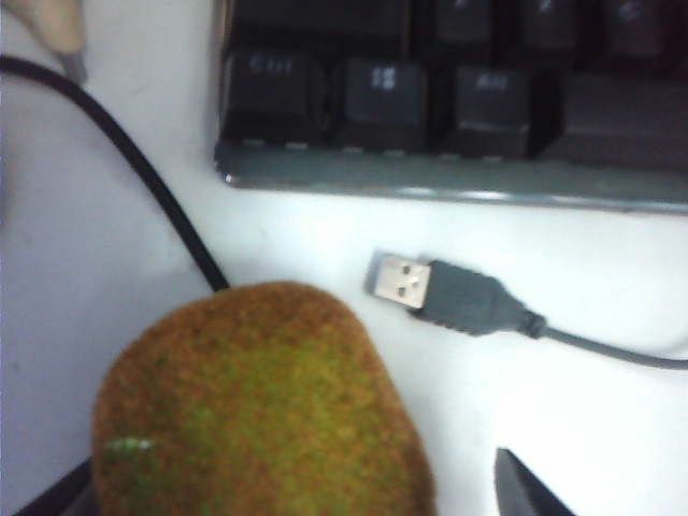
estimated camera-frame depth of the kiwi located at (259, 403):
78 mm
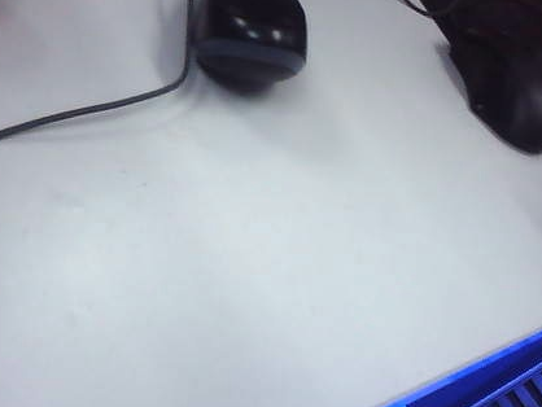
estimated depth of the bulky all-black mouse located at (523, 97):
401 mm
